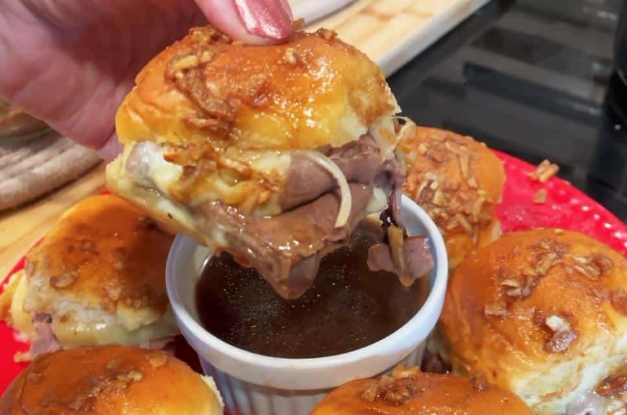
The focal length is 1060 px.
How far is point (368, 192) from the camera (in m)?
0.26
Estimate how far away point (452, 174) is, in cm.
34.1
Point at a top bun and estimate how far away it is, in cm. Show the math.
Pixel: (255, 94)
Edge pixels: (123, 102), (389, 90)
Span in the image = sqrt((389 - 123)^2 + (102 - 90)^2) = 266 px
Physical span ≈ 6.2 cm
Depth = focal length * physical span / span in the image = 1060 * 6.2 / 266 = 24.7 cm
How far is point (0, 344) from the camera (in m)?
0.33
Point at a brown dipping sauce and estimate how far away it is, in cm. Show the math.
Pixel: (311, 315)
Edge pixels: (198, 313), (425, 296)
Span in the image = sqrt((425 - 198)^2 + (313 - 296)^2) = 228 px
Physical span ≈ 6.5 cm
Depth = focal length * physical span / span in the image = 1060 * 6.5 / 228 = 30.2 cm
